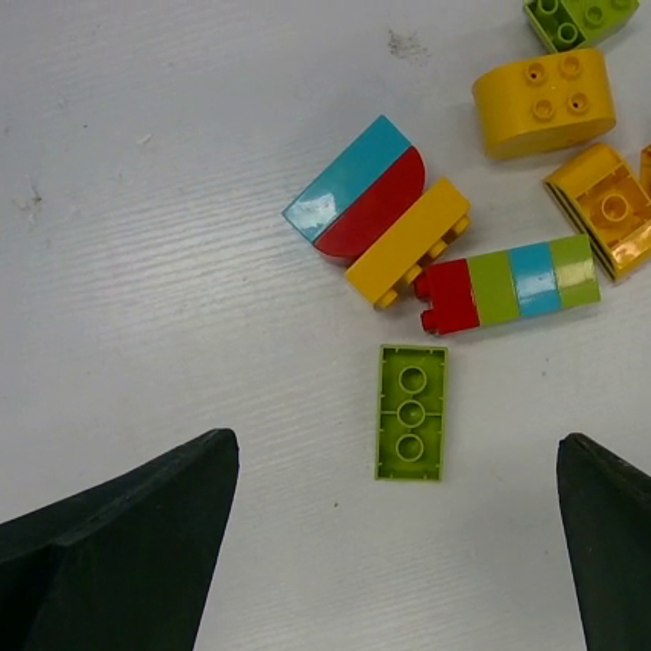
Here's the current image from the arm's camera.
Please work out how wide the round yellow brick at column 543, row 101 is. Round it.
6cm, roughly.
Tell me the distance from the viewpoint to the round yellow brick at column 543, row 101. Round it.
Estimated at 26cm.
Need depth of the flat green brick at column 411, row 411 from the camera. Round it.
Its depth is about 28cm.
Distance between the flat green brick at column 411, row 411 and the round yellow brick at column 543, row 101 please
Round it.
That's roughly 15cm.
